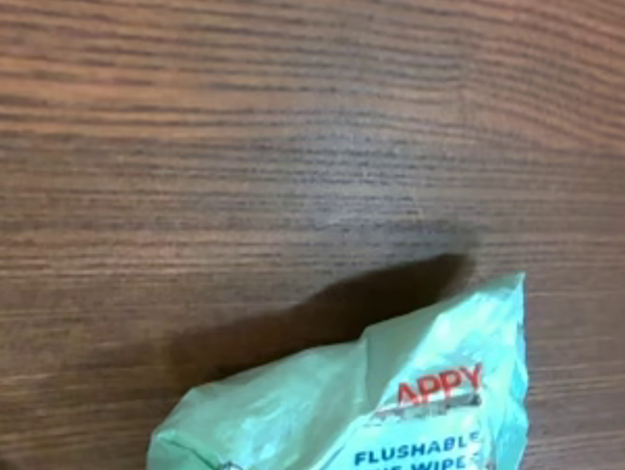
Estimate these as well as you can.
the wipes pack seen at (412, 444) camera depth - 5.6 inches
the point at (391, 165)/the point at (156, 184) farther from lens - the point at (391, 165)
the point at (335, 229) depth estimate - 6.5 inches
